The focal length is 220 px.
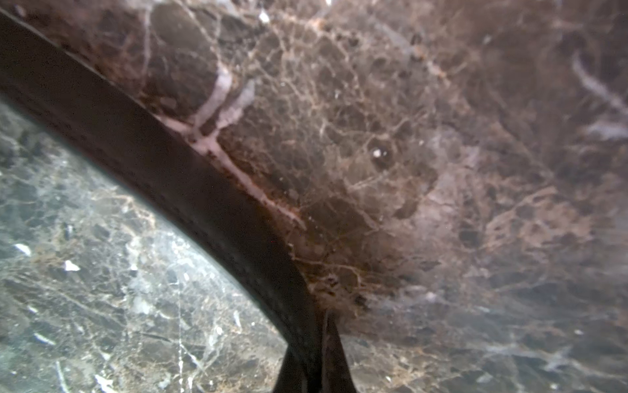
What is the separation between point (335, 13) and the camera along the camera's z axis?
0.066m

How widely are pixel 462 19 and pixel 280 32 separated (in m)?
0.051

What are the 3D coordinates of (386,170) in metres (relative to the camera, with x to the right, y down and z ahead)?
(0.024, -0.008, 0.075)

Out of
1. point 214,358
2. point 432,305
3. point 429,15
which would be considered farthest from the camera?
point 214,358

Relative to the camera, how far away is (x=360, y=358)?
99 millimetres

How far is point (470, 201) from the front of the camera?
7.4cm

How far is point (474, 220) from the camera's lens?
0.076m

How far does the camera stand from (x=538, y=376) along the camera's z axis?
8.9cm

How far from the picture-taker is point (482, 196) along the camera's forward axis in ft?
0.241

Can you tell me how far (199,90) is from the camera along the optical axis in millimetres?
77

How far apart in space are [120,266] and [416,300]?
135 millimetres

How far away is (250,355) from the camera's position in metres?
0.108

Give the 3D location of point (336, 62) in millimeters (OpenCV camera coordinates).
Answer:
(7, -38, 69)

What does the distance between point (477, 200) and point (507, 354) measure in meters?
0.063

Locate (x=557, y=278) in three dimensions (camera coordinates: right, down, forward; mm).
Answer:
(84, 26, 77)

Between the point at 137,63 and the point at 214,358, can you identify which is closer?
the point at 137,63

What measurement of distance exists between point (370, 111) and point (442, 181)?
0.032m

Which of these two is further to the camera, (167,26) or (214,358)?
(214,358)

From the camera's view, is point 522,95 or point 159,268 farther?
point 159,268

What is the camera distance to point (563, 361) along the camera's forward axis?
8.5cm

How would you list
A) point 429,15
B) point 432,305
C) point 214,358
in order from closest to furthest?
point 429,15, point 432,305, point 214,358

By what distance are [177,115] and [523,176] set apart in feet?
0.385
